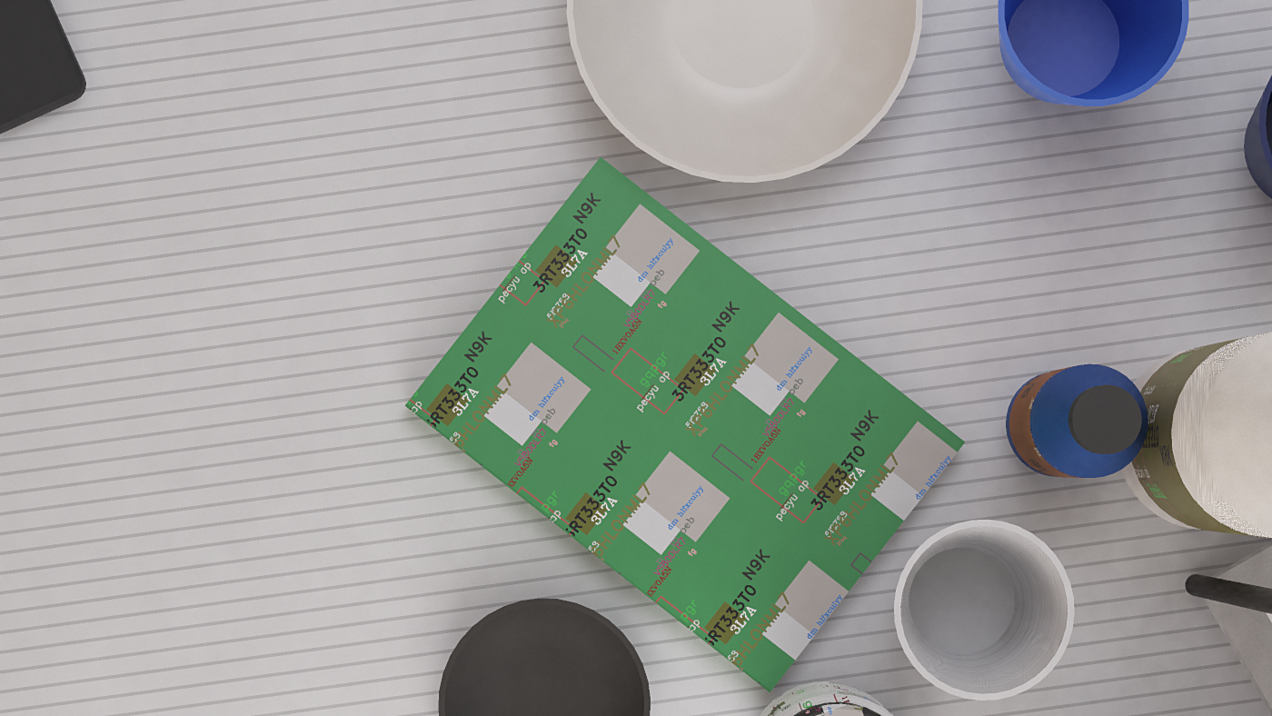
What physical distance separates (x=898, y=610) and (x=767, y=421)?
13.1 centimetres

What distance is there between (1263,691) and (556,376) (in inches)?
14.49

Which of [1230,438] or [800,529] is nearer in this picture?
[1230,438]

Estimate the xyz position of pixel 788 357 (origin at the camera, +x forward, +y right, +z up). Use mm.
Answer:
(1469, 72, 0)

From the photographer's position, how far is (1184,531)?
148.3 centimetres

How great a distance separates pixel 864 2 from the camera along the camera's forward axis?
4.849 ft

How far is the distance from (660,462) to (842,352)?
10.1cm

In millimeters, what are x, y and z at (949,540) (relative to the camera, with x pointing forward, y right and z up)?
(1422, 144, -84)

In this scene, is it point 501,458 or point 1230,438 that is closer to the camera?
point 1230,438

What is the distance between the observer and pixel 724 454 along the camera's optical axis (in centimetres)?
146.7

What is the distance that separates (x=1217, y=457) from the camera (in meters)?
1.246

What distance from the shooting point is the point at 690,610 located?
1.465m

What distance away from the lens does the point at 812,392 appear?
146.8 centimetres

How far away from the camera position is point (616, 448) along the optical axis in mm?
1467

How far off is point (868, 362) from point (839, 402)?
3.0cm

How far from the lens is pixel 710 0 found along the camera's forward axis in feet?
4.880

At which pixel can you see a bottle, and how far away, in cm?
[1078,422], 133.3 cm
